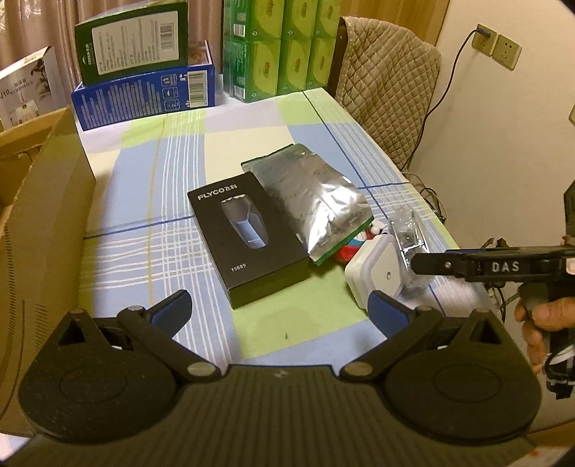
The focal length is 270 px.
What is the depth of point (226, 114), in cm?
45.6
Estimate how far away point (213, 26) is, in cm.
48.6
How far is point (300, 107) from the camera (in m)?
0.50
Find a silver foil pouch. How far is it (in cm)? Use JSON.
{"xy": [326, 211], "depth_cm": 25.9}
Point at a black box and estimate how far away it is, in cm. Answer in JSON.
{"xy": [258, 257], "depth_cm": 23.1}
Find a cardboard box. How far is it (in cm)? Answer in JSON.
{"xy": [144, 36], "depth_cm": 31.4}
